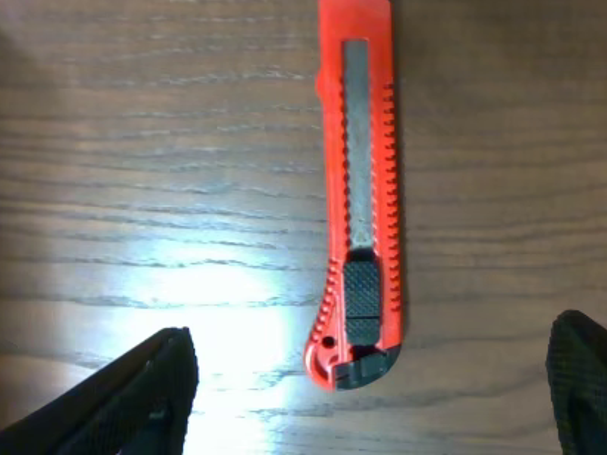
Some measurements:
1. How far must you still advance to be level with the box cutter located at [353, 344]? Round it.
Approximately 0.07 m
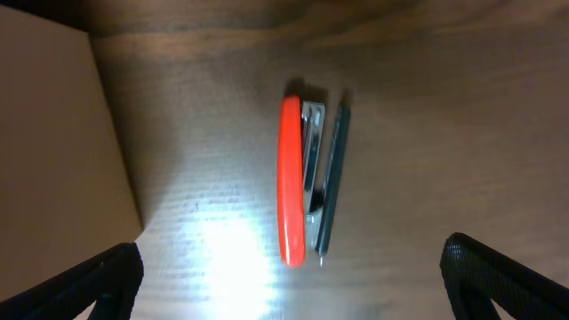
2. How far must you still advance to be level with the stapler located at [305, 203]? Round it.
Approximately 0.08 m
